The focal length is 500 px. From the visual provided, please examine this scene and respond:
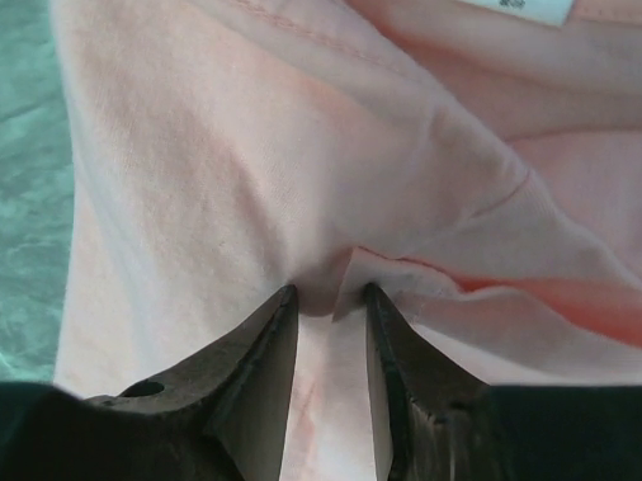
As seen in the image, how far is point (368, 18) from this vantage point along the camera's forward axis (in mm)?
116

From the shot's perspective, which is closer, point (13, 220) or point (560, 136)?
point (560, 136)

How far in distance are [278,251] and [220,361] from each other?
6.2 centimetres

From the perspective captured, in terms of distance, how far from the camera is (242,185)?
5.60 inches

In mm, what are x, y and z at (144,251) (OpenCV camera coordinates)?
(-56, 4, 161)

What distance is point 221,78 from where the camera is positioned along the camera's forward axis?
0.132 meters

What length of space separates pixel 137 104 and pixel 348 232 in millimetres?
67

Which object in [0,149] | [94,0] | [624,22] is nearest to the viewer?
[624,22]

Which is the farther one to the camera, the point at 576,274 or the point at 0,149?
the point at 0,149

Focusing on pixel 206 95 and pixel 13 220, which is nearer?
pixel 206 95

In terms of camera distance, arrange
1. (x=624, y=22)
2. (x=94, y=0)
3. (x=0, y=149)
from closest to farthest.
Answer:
(x=624, y=22), (x=94, y=0), (x=0, y=149)

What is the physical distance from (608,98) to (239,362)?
0.101 meters

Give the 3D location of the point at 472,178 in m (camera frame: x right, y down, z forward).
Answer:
(0.039, -0.016, 0.126)

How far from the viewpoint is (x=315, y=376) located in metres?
0.177

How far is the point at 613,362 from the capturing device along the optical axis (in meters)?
0.147

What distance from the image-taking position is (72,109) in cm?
14.0

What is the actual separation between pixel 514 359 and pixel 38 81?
16.1cm

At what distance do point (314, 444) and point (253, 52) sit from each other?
140 millimetres

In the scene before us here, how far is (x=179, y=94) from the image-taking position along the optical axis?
0.444 feet

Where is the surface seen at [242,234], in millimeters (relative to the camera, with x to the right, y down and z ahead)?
(-23, -2, 150)

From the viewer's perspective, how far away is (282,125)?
13.2 cm

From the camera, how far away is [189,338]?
17.6 cm

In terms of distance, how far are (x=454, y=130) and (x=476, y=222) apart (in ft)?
0.086
